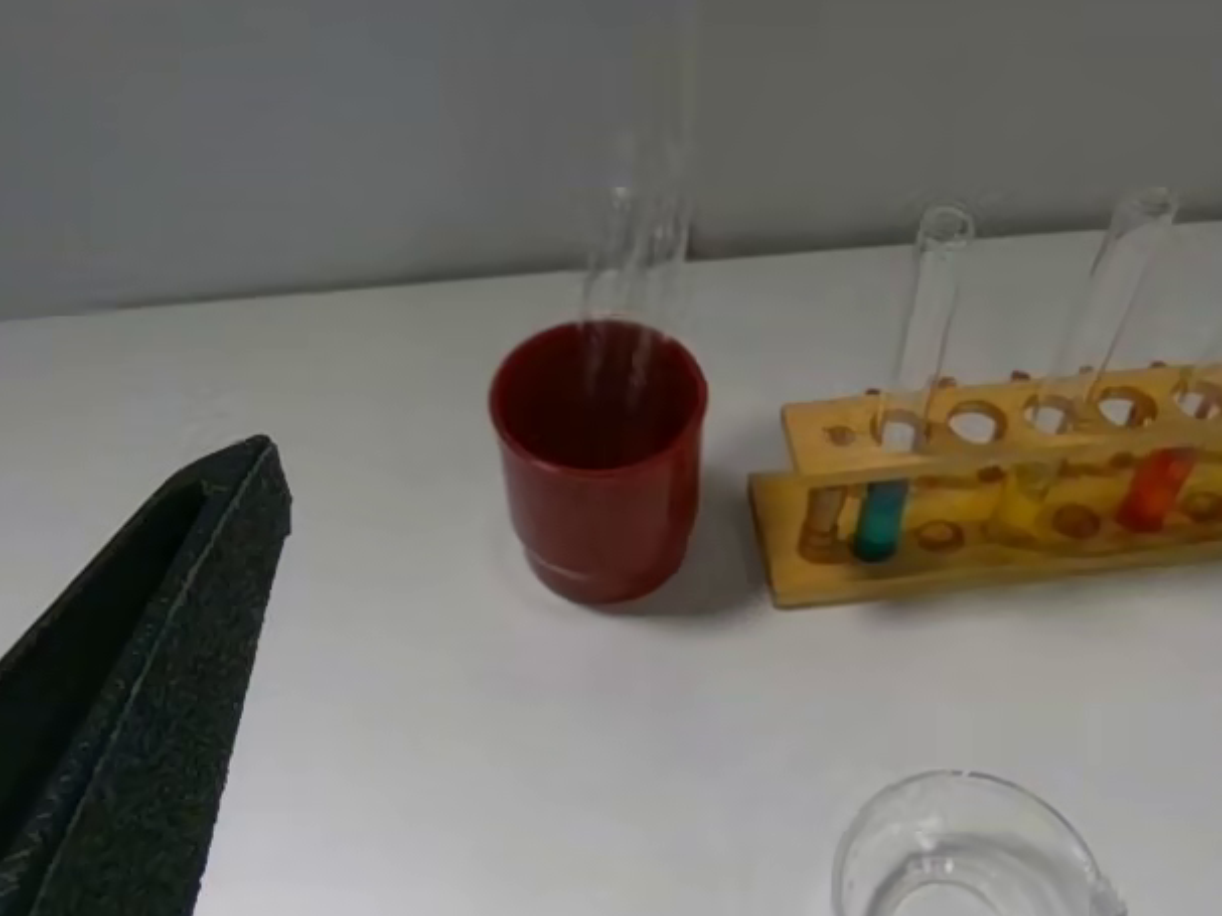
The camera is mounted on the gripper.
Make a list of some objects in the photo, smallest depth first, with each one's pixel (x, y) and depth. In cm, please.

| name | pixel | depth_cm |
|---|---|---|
| glass test tube | [898, 423] | 46.6 |
| red cup | [596, 423] | 53.1 |
| glass test tube | [1106, 317] | 62.2 |

